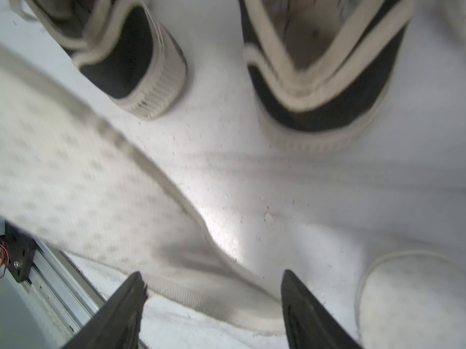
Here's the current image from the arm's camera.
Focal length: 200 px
I can touch the shoe at pixel (122, 49) with my fingertips by moving six centimetres left, nine centimetres up and ten centimetres forward.
For the fingers to line up with the off-white fabric insole at pixel (421, 306), the hand should shift thirteen centimetres right.
The range from the camera to the off-white fabric insole at pixel (421, 306) is twelve centimetres.
Relative to where the jaws point in the wrist view, the off-white fabric insole at pixel (421, 306) is four centimetres down.
